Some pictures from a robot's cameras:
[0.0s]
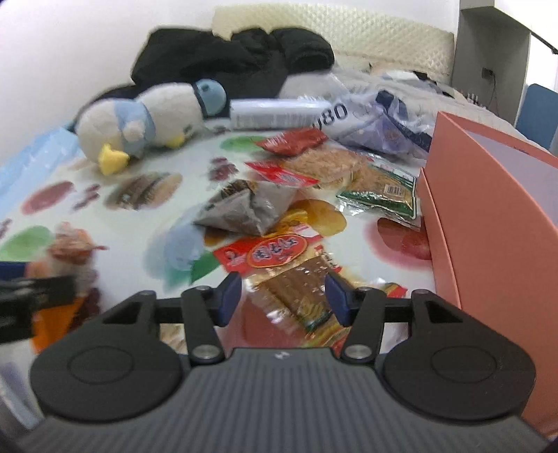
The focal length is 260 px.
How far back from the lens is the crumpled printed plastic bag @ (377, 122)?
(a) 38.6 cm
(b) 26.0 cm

a

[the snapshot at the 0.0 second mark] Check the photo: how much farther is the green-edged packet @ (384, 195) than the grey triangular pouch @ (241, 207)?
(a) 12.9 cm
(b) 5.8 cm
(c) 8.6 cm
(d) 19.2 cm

b

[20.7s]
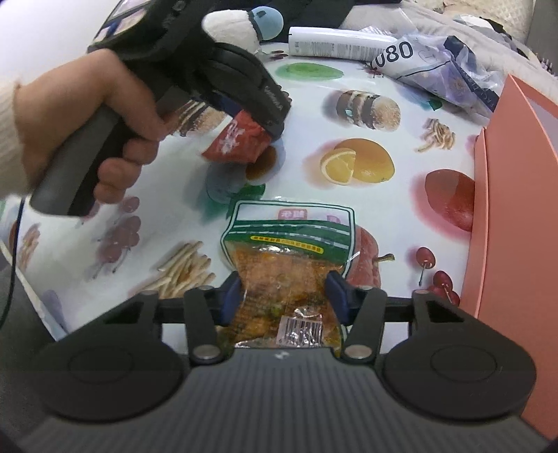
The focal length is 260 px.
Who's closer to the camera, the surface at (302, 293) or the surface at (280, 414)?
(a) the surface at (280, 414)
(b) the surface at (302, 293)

a

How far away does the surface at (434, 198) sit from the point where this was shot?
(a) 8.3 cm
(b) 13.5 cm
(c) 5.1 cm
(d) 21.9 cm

d

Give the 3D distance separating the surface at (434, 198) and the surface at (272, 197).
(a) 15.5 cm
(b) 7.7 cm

a

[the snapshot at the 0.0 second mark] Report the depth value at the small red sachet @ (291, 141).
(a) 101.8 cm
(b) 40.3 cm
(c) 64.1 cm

b

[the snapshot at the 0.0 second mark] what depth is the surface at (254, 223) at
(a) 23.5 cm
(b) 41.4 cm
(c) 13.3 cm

a

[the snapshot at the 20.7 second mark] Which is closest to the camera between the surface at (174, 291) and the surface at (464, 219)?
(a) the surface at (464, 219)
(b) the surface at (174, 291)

b

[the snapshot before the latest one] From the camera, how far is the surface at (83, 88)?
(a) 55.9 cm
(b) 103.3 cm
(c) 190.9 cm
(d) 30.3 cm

b

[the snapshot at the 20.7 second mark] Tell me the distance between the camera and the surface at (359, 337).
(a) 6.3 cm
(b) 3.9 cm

a

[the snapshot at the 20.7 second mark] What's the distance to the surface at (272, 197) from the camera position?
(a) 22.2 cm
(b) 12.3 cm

a

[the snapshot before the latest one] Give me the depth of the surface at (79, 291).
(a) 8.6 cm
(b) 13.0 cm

b

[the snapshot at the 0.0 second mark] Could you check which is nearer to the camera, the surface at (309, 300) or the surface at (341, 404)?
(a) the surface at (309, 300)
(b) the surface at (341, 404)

b

